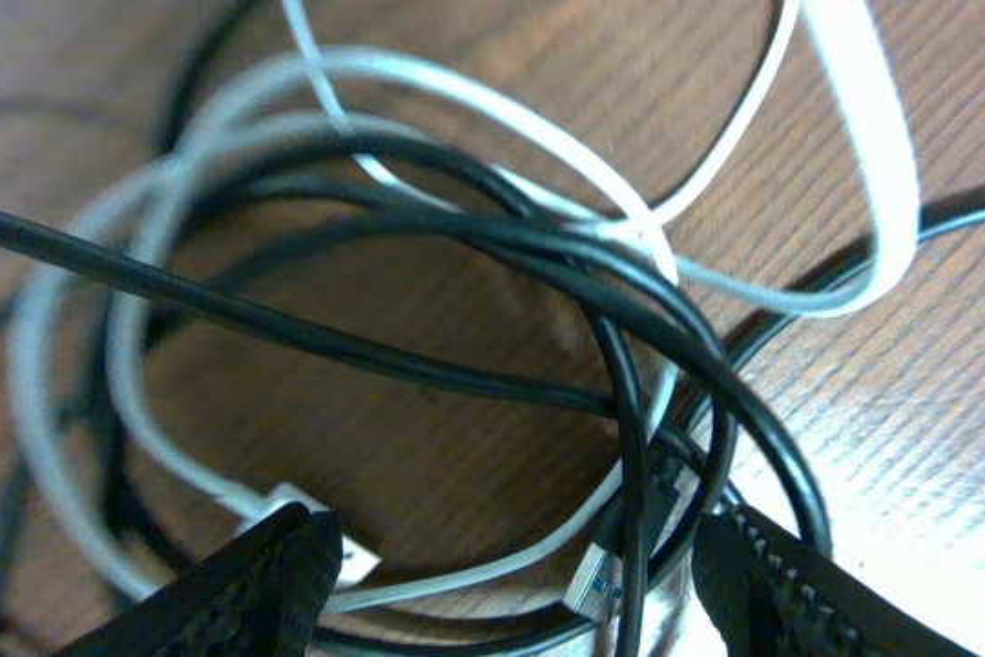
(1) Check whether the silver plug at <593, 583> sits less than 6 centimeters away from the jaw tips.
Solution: yes
